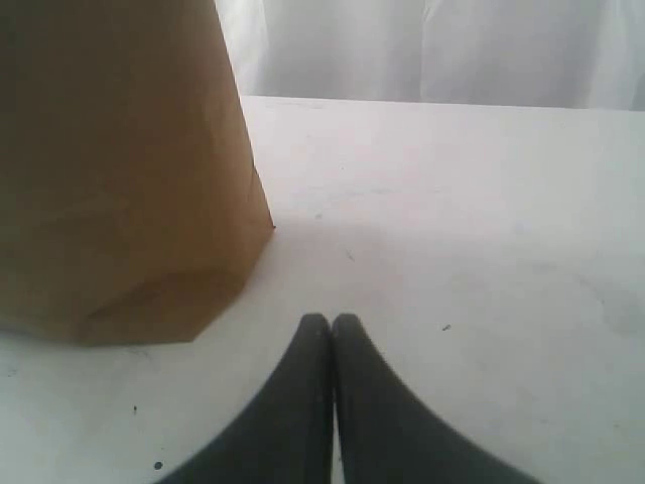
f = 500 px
**Question:** Let me know the depth of the point at (341,45).
**Answer:** 76 centimeters

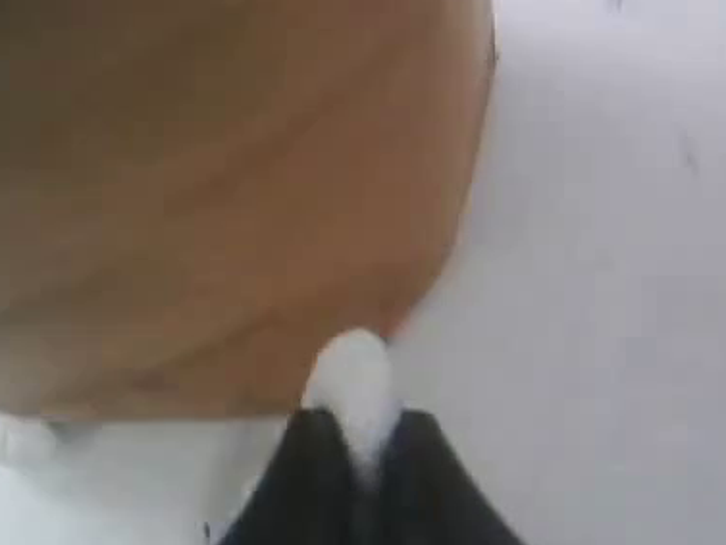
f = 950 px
**Question:** Let me know the depth of the bag at (118,103).
**Answer:** 13 centimeters

